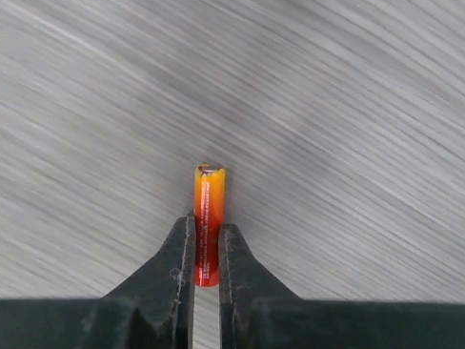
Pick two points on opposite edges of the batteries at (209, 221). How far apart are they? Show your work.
Real size ≈ 4.0 cm
Opposite edges: (209, 165), (209, 286)
Size in the image = 286 - 165 = 121 px
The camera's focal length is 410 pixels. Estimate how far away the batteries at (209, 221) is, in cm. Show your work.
Distance from the camera = focal length · real size / size in the image = 410 · 4.0 / 121 = 13.6 cm
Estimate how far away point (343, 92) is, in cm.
13.8
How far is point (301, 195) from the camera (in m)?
0.148
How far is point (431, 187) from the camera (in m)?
0.146
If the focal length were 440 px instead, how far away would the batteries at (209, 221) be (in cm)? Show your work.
Distance from the camera = focal length · real size / size in the image = 440 · 4.0 / 121 = 14.5 cm
